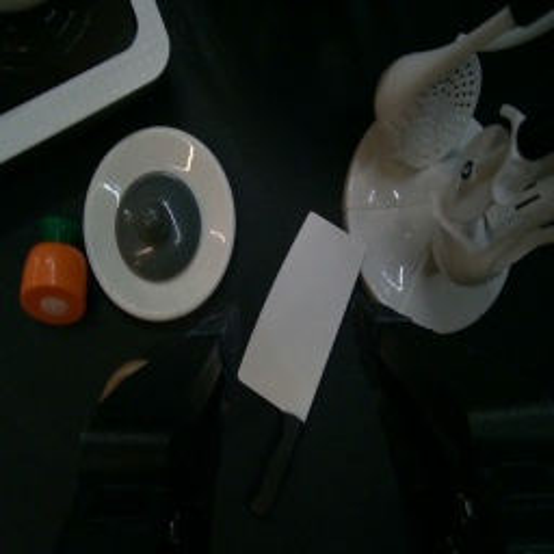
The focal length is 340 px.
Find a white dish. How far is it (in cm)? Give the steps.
Location: (182, 154)
Edge pixels: (85, 223), (234, 223)
Apparent size = 234 − 85 = 149 px
Actual size ≈ 9.8 cm
Distance from the camera = focal length × actual size / apparent size = 340 × 9.8 / 149 = 22.4 cm
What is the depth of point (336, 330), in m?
0.24
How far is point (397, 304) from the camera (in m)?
0.25
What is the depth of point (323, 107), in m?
0.26
